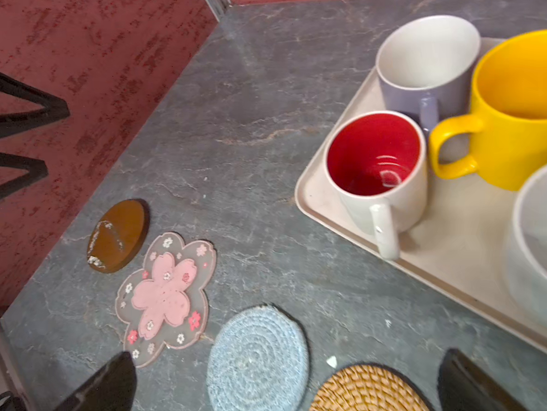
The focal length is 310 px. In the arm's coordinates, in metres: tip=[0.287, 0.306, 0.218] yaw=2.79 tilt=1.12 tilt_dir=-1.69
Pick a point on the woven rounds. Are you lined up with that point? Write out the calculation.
Woven rounds: at (256, 371)
Going straight down, the gripper lands at: (387, 402)
Offset right in the picture ≈ -0.117 m
Offset up in the picture ≈ 0.026 m
Picture right, in the arm's axes = (cos(yaw), sin(yaw)) = (cos(2.79), sin(2.79)) = (-0.939, 0.344)
Picture up, in the arm's axes = (-sin(yaw), cos(yaw)) = (-0.344, -0.939)
Move = offset right · picture right + offset up · picture up = -0.117 · (-0.939, 0.344) + 0.026 · (-0.344, -0.939) = (0.101, -0.065) m
New position = tip + move = (0.287, 0.306) + (0.101, -0.065) = (0.388, 0.241) m
Length of the move = √(0.101² + (-0.065)²) = 0.120 m
Lined up (within 0.02 m)? 0.120 ≥ 0.02, so no
